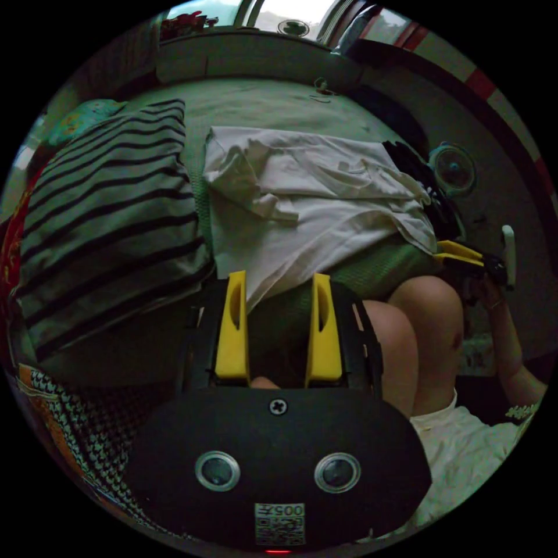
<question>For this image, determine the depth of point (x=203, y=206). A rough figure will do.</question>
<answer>Approx. 0.29 m.</answer>
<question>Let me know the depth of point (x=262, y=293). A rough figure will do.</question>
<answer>Approx. 0.27 m.</answer>
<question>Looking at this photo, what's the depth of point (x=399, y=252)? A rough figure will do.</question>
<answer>Approx. 0.37 m.</answer>
